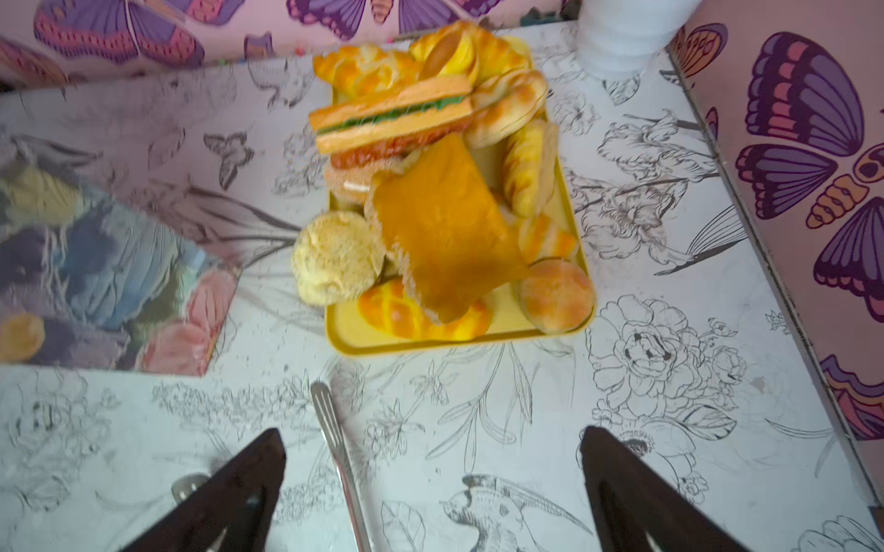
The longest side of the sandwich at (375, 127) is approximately 4.5 inches.
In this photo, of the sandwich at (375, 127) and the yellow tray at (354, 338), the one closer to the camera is the sandwich.
